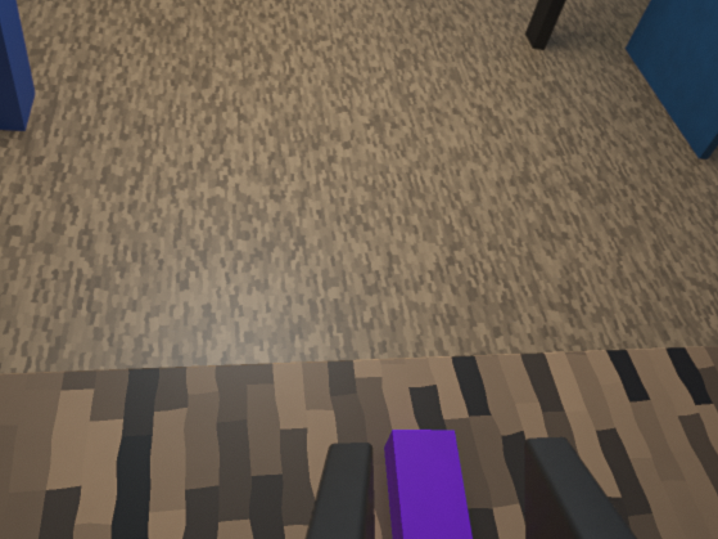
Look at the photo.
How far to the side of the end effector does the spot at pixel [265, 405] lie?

To be in line with the spot at pixel [265, 405], the fingertips should slide 10.3 cm to the left.

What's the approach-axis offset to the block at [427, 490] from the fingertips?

Along where the gripper points, the separation between its tips and the block at [427, 490] is 28.8 cm.

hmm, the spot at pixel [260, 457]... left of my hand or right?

With the gripper as reference, the spot at pixel [260, 457] sits to the left.

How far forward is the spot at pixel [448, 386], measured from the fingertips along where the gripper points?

Looking down the gripper's axis, the fingertips are behind the spot at pixel [448, 386] by 38.0 cm.

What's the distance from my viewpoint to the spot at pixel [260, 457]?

The spot at pixel [260, 457] has a depth from the camera of 45.4 cm.

